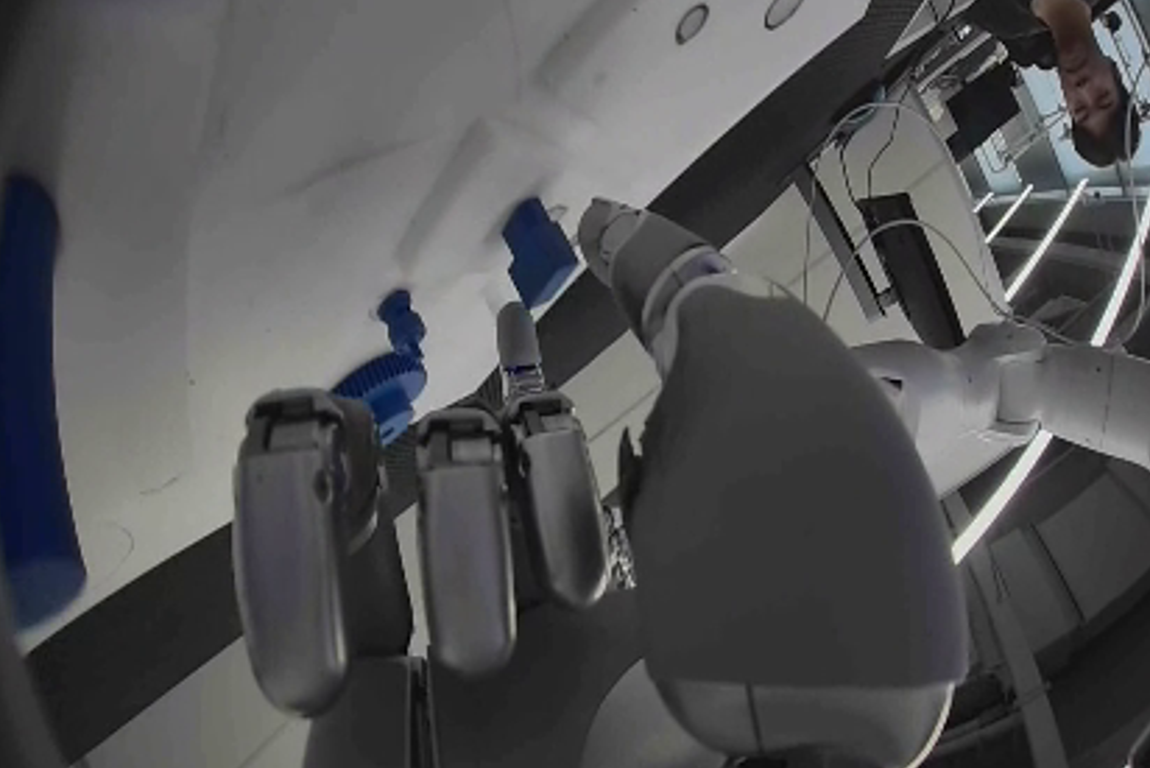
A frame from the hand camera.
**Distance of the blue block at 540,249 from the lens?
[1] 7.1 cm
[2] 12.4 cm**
2

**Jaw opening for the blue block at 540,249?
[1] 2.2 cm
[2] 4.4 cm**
1

